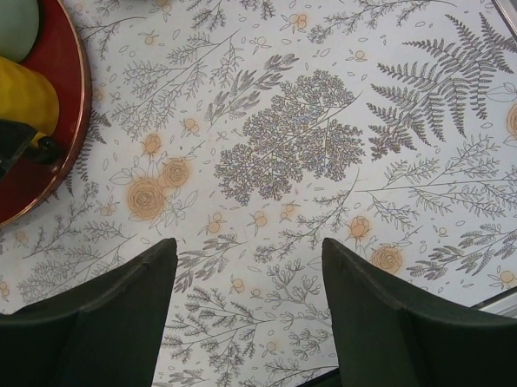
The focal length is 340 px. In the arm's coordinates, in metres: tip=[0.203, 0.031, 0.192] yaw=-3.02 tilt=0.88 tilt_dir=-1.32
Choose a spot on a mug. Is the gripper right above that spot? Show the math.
Mug: at (4, 15)
Spot straight below the gripper: (282, 222)
Error right in the picture ≈ -0.264 m
Error up in the picture ≈ 0.201 m
Picture right, in the arm's axes = (cos(yaw), sin(yaw)) = (cos(-3.02), sin(-3.02)) = (-0.993, -0.121)
Picture up, in the arm's axes = (-sin(yaw), cos(yaw)) = (0.121, -0.993)
Move = error right × picture right + error up × picture up = -0.264 × (-0.993, -0.121) + 0.201 × (0.121, -0.993) = (0.286, -0.168) m
Goal = tip + move = (0.203, 0.031) + (0.286, -0.168) = (0.489, -0.137) m
Distance to move = √(0.286² + (-0.168)²) = 0.332 m
Lined up (within 0.02 m)? 0.332 ≥ 0.02, so no
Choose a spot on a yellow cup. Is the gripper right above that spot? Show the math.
Yellow cup: at (10, 91)
Spot straight below the gripper: (282, 222)
Error right in the picture ≈ -0.231 m
Error up in the picture ≈ 0.117 m
Picture right, in the arm's axes = (cos(yaw), sin(yaw)) = (cos(-3.02), sin(-3.02)) = (-0.993, -0.121)
Picture up, in the arm's axes = (-sin(yaw), cos(yaw)) = (0.121, -0.993)
Move = error right × picture right + error up × picture up = -0.231 × (-0.993, -0.121) + 0.117 × (0.121, -0.993) = (0.244, -0.088) m
Goal = tip + move = (0.203, 0.031) + (0.244, -0.088) = (0.447, -0.057) m
Distance to move = √(0.244² + (-0.088)²) = 0.259 m
Lined up (within 0.02 m)? 0.259 ≥ 0.02, so no
